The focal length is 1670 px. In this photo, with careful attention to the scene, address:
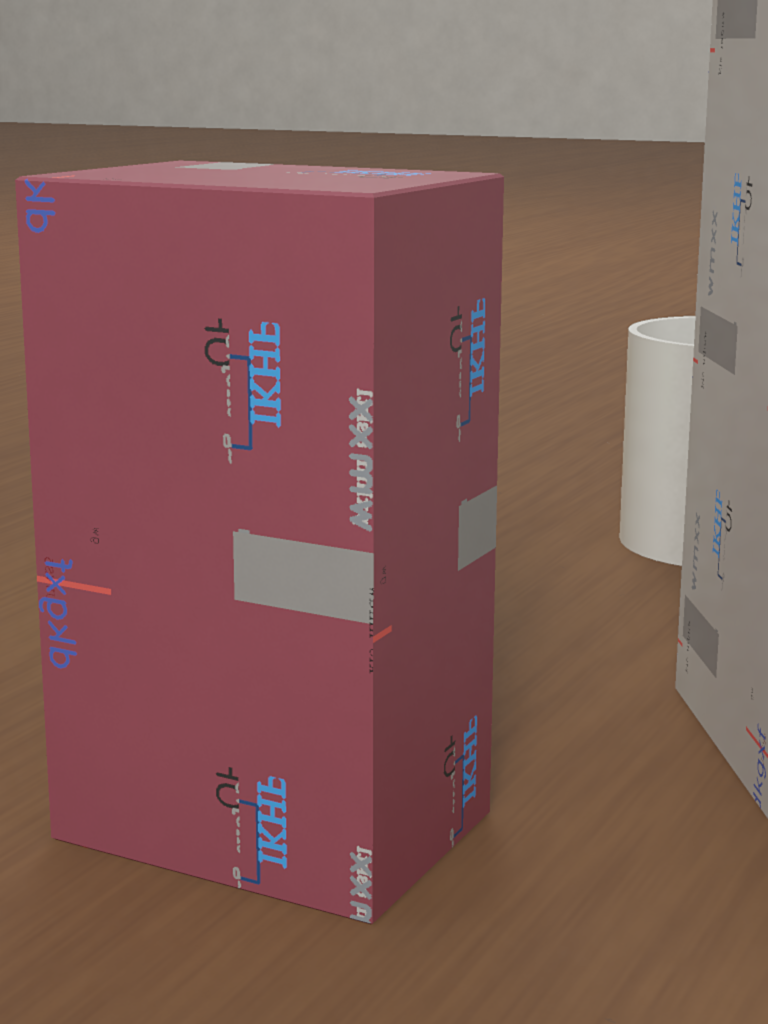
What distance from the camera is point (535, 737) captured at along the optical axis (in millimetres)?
485

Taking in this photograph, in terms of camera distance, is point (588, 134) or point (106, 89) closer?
point (588, 134)

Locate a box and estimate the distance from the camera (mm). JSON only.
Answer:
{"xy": [266, 516], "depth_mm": 367}

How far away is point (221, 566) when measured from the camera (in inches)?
14.79

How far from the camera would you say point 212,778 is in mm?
392

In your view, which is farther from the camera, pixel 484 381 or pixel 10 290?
pixel 10 290

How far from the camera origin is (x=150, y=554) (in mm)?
384

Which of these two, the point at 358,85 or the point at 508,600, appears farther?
the point at 358,85

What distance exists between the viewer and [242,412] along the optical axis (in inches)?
14.30

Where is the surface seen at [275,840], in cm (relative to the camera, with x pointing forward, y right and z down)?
(38.7, -2.5, 7.6)

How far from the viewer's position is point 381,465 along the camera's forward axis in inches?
13.95

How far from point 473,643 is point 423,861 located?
54mm

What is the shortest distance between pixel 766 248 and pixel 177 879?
0.215m

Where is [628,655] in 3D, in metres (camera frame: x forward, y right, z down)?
(0.551, 0.081, 0.047)

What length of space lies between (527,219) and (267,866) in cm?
163.3

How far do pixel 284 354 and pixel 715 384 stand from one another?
163 millimetres

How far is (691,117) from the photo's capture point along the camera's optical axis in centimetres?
359.1

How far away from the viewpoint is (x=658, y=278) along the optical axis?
145.6cm
